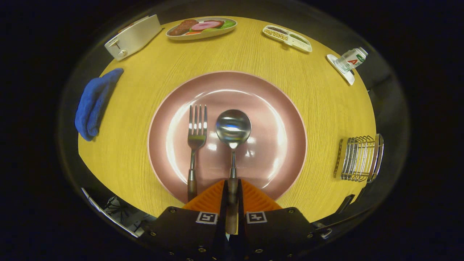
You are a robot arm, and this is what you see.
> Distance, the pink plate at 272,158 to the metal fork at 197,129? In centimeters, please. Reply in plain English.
Just about 10.5 centimetres.
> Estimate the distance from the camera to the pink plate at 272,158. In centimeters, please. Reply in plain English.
It's about 14.8 centimetres away.
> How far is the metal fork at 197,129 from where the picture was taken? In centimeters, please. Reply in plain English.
Approximately 14.4 centimetres.
